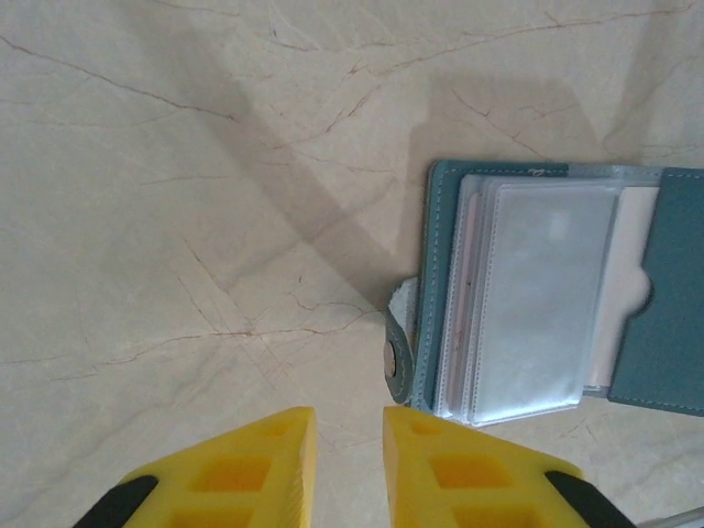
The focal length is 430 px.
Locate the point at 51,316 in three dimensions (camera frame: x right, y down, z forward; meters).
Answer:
(-0.084, 0.015, 0.123)

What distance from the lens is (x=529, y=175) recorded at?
0.508 feet

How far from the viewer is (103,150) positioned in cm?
11.5

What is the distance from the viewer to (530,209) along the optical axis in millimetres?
149

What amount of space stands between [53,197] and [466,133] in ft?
0.418

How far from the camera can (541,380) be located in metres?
0.173

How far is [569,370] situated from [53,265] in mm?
188

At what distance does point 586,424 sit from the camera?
213 mm

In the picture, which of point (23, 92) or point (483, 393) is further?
point (483, 393)

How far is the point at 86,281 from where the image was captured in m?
0.123

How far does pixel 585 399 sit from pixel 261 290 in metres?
0.168

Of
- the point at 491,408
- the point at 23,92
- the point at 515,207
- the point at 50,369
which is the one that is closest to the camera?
the point at 23,92

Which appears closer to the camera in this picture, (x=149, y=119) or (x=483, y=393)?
(x=149, y=119)

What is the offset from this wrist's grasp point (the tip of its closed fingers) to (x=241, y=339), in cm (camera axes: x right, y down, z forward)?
(-3.5, -1.1, 5.0)

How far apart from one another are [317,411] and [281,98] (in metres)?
0.109

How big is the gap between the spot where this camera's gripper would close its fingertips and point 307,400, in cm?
6.8

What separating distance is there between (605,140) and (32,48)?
189 millimetres

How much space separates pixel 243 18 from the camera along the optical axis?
11.7 centimetres

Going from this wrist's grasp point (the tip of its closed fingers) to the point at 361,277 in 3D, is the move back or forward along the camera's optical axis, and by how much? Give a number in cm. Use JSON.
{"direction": "forward", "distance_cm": 5.8}

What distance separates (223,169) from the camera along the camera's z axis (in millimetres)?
126

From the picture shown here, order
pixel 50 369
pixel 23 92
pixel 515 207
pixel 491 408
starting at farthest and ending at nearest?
pixel 491 408 → pixel 515 207 → pixel 50 369 → pixel 23 92

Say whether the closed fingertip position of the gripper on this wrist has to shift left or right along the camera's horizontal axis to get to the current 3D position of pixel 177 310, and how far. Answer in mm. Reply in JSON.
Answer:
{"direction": "left", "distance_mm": 53}

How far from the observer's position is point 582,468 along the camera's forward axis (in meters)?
0.222

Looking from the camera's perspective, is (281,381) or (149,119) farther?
(281,381)

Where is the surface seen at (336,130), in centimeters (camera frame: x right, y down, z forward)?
(-0.3, -4.2, 13.4)

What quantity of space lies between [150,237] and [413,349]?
99mm

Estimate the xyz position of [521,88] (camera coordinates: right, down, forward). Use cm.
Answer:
(6.1, -6.2, 15.0)
